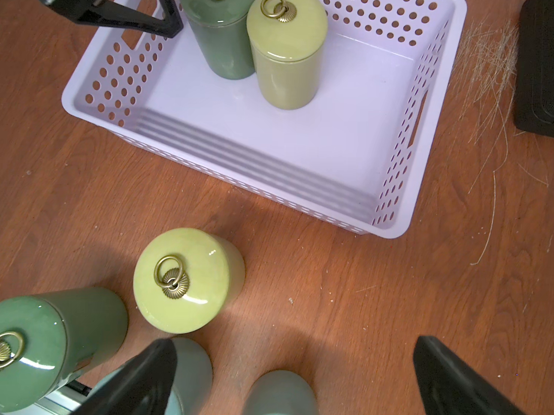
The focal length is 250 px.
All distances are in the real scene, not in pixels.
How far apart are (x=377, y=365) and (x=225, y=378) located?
0.535ft

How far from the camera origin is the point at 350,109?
31.7cm

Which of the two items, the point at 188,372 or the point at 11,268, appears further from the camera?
the point at 11,268

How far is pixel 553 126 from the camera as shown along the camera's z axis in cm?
26.5

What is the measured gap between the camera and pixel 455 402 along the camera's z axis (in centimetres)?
7.0

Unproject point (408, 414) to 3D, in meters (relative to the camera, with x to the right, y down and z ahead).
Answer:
(0.139, 0.202, 0.251)

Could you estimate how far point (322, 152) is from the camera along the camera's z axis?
0.31m

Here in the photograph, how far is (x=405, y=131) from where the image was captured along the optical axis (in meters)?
0.27

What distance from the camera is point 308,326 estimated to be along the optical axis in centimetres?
27.3

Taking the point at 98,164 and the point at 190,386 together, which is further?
the point at 98,164

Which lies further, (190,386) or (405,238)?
(405,238)

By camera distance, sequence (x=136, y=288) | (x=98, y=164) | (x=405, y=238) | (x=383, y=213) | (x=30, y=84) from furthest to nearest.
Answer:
1. (x=30, y=84)
2. (x=98, y=164)
3. (x=405, y=238)
4. (x=383, y=213)
5. (x=136, y=288)

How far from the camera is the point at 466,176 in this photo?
29.3 centimetres

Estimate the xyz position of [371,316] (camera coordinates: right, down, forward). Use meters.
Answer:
(0.106, 0.113, 0.271)

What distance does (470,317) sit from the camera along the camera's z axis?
264 millimetres

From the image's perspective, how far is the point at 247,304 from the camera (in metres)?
0.28

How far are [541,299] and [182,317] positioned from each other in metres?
0.38

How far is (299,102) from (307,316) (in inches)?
9.19

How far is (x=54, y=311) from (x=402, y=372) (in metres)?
0.33

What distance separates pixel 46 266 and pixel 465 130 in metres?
0.52

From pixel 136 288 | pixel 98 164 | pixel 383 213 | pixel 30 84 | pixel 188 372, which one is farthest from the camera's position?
pixel 30 84

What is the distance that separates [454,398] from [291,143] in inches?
10.86

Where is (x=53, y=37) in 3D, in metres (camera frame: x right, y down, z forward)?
(-0.289, -0.208, 0.355)
